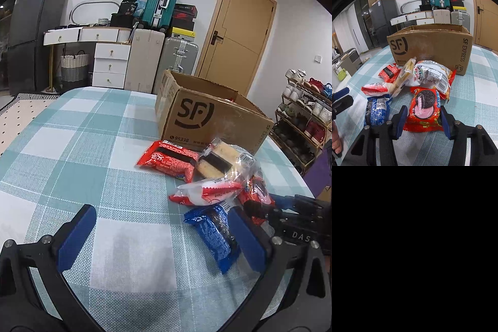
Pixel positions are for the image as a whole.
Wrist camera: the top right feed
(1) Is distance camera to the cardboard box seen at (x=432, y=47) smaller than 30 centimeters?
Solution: yes
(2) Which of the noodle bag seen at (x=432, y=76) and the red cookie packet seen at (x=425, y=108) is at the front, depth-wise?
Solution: red cookie packet
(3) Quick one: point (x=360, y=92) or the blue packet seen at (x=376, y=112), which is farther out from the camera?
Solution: point (x=360, y=92)
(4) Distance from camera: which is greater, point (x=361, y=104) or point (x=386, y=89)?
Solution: point (x=361, y=104)
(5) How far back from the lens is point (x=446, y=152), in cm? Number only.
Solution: 8.4
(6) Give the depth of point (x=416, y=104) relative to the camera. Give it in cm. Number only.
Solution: 11.5
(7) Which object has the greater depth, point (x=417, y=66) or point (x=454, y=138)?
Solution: point (x=417, y=66)
